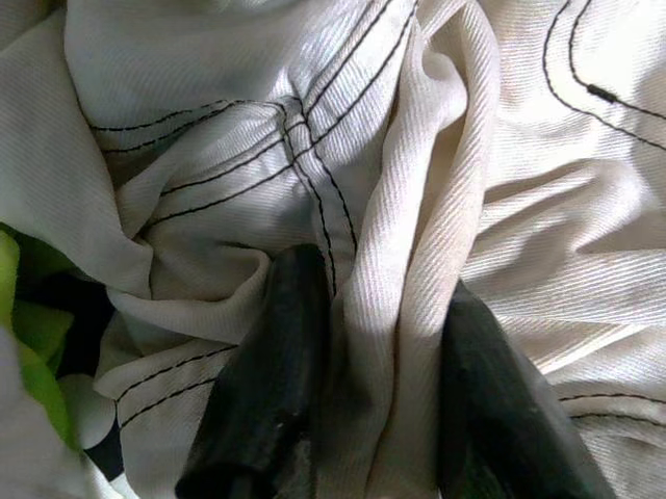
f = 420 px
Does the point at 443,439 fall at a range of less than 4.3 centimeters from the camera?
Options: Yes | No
No
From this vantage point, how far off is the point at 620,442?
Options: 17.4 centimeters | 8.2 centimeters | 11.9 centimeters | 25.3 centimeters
8.2 centimeters
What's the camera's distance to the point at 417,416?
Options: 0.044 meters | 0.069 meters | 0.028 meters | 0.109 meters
0.069 meters
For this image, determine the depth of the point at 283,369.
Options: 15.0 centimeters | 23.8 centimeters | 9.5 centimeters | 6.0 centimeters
6.0 centimeters
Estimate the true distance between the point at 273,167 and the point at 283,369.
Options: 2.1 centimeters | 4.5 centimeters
4.5 centimeters
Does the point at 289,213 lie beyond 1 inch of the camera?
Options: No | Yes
Yes
